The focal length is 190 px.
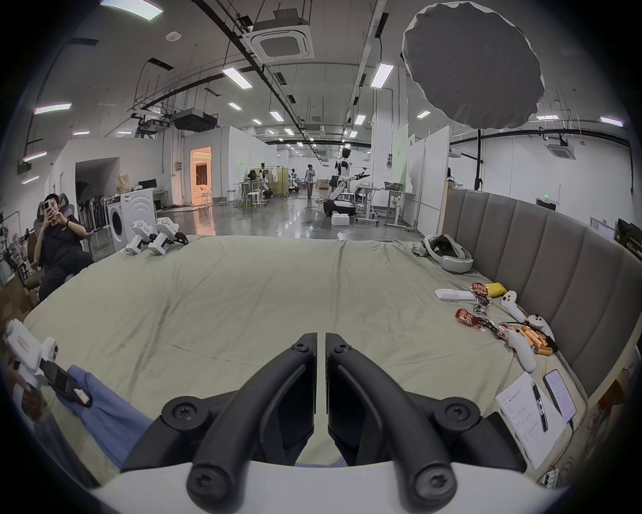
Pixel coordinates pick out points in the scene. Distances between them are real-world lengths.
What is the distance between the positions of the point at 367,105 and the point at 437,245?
6.95 meters

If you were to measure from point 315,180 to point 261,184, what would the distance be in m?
1.93

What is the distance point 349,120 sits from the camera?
613.7cm

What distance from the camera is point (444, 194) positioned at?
0.92 meters

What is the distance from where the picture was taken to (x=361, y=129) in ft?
20.27

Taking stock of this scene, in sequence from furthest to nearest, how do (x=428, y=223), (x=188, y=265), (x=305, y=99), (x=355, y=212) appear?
(x=305, y=99) > (x=355, y=212) > (x=428, y=223) > (x=188, y=265)

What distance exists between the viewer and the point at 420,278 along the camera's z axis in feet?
2.04

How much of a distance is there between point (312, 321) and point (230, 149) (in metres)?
7.49

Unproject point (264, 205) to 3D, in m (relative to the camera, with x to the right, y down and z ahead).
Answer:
(-1.748, -1.603, 5.563)

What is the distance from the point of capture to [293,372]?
7.2 cm

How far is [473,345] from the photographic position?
1.056 ft

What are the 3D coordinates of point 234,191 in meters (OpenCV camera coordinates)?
(-3.200, -2.420, 6.323)

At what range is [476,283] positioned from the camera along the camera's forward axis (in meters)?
0.53

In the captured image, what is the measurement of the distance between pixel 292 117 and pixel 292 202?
3738mm

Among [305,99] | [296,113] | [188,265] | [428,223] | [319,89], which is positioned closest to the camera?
[188,265]

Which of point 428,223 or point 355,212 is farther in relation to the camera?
point 355,212

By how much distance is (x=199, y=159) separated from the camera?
5864 mm

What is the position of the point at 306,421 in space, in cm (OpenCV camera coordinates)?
(-0.8, 8.7, 7.6)

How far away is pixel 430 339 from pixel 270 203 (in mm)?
6075

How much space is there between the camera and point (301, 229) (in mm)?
3266

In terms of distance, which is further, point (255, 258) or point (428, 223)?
point (428, 223)

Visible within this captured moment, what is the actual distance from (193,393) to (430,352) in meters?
0.46

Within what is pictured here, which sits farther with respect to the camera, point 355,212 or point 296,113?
point 296,113
